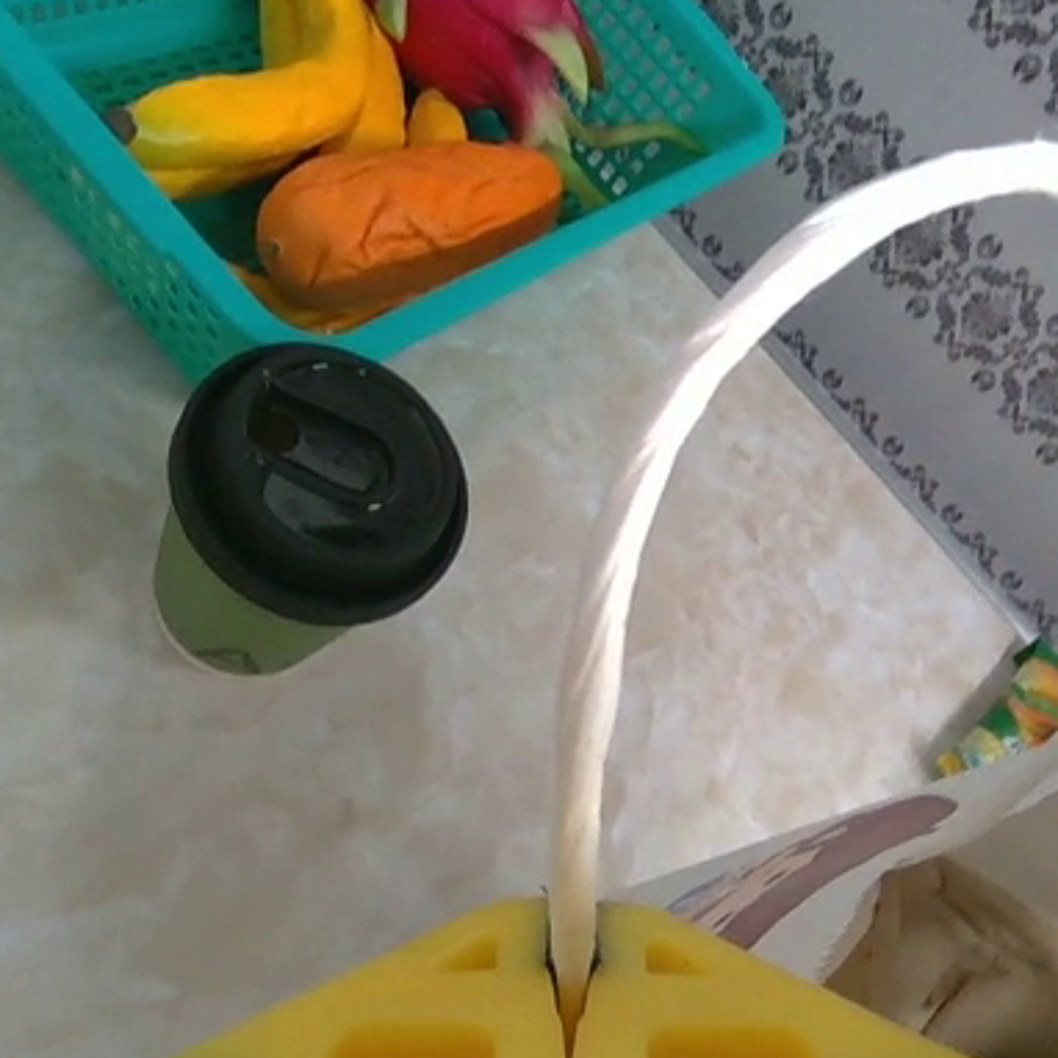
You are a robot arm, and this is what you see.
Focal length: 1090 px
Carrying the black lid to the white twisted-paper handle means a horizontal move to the right in the frame.
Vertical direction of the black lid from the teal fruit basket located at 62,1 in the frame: down
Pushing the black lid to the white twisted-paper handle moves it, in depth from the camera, closer
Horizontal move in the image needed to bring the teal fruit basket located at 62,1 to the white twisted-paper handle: right.
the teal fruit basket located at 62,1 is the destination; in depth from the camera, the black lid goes farther
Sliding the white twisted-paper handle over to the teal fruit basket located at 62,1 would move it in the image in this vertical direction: up.
